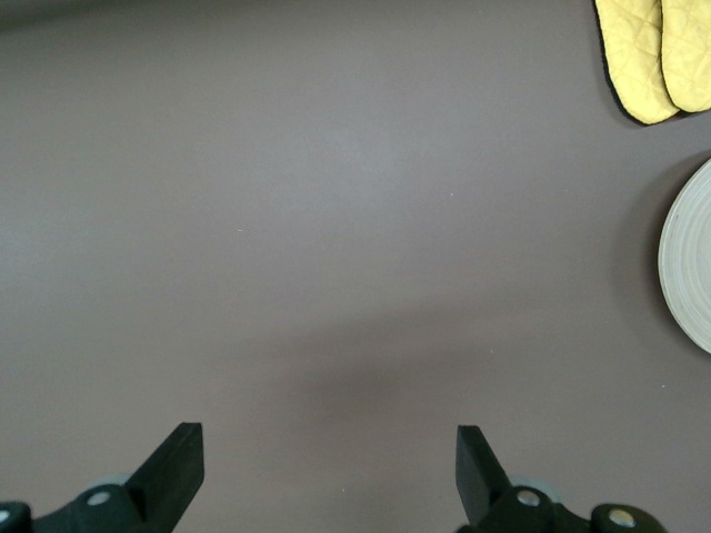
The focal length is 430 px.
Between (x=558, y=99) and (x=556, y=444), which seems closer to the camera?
(x=558, y=99)

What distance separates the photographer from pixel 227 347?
1.907 feet

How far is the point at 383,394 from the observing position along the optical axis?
0.580 m

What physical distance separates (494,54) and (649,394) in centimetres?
49.0

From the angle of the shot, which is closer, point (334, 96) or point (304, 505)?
point (334, 96)

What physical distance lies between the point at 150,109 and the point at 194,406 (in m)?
0.401

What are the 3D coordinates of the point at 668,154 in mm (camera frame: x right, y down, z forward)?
(391, -147, 539)

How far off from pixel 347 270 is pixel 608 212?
0.344 meters

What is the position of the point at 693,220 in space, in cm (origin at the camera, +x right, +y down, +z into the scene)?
(41.4, -6.3, 52.7)

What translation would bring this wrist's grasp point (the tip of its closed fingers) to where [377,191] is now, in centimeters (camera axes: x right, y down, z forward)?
(3.4, -16.5, 38.9)

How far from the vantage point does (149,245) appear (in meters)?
0.571

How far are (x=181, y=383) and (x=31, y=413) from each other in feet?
0.730

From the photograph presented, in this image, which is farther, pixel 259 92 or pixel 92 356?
pixel 92 356

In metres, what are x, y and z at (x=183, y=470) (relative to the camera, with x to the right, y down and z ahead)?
(-0.055, 0.063, 0.134)

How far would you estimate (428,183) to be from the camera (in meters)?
0.550

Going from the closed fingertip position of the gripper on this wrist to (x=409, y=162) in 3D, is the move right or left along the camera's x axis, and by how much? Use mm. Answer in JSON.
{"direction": "right", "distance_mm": 75}

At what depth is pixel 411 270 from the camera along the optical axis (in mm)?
562

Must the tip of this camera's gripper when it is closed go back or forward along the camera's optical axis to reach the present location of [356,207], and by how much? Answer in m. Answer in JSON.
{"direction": "forward", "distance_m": 0.391}

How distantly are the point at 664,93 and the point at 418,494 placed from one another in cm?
60.3

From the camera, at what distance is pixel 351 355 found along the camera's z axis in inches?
22.66

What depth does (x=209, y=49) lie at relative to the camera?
54.2 cm

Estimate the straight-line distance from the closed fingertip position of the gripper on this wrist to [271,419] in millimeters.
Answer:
461

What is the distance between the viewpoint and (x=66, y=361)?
59.2 cm

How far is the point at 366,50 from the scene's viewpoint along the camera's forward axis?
537 millimetres

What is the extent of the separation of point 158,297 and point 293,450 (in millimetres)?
280
